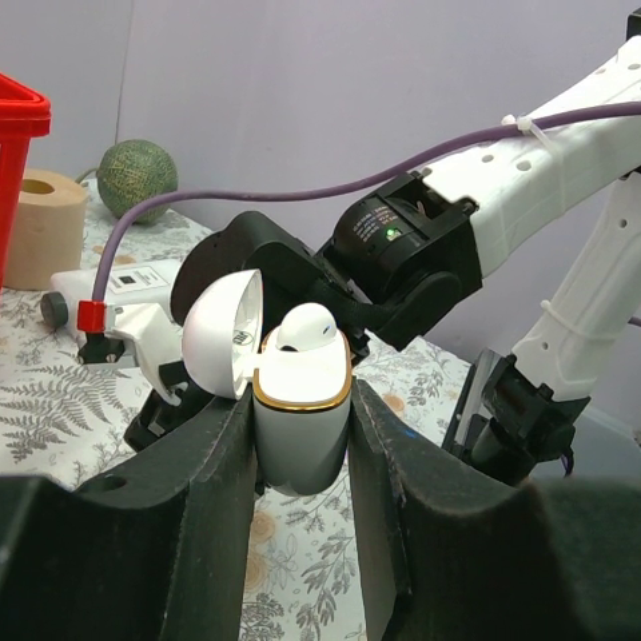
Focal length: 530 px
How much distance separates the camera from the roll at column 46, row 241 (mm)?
564 mm
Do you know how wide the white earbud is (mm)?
15 mm
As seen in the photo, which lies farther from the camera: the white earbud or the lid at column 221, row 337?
the white earbud
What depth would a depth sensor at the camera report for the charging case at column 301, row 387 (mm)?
116 mm
